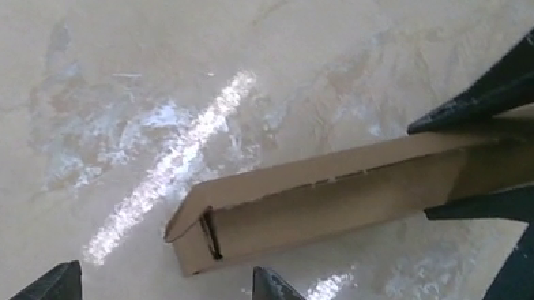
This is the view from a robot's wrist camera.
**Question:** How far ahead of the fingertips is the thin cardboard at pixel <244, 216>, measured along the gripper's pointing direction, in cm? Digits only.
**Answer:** 5.0

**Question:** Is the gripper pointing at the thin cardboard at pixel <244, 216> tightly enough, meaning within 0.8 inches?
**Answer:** no

